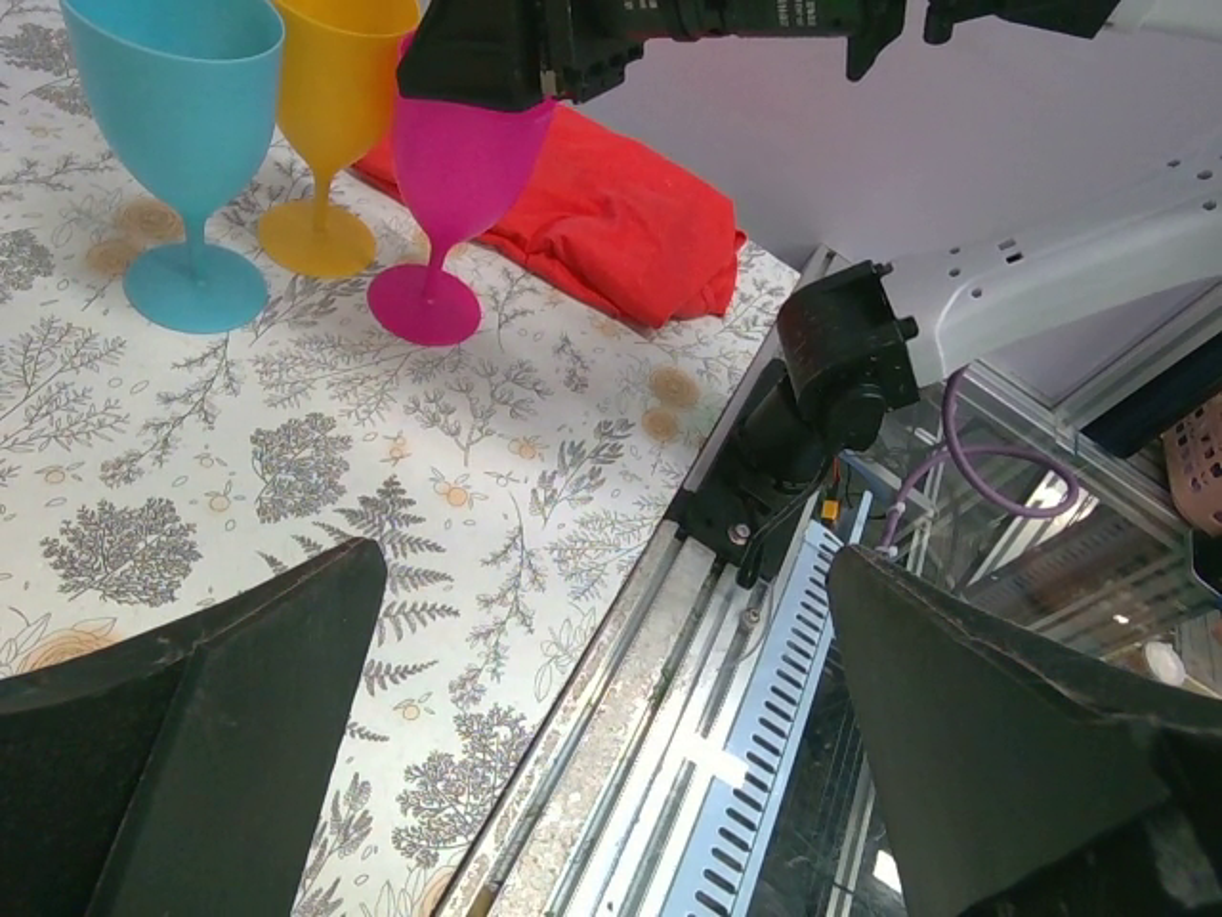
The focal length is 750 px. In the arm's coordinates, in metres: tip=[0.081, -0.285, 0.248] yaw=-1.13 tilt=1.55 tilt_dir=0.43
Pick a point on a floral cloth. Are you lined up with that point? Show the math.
Floral cloth: at (176, 467)
Going straight down, the gripper lands at: (402, 825)
Offset right in the picture ≈ -0.140 m
Offset up in the picture ≈ 0.157 m
Picture right, in the arm's axes = (cos(yaw), sin(yaw)) = (cos(-1.13), sin(-1.13)) = (0.427, -0.904)
Picture up, in the arm's axes = (-sin(yaw), cos(yaw)) = (0.904, 0.427)
Move = offset right × picture right + offset up × picture up = -0.140 × (0.427, -0.904) + 0.157 × (0.904, 0.427) = (0.082, 0.194) m
Goal = tip + move = (0.081, -0.285) + (0.082, 0.194) = (0.163, -0.091) m
Length of the move = √(0.082² + 0.194²) = 0.211 m
Lined up (within 0.02 m)? 0.211 ≥ 0.02, so no
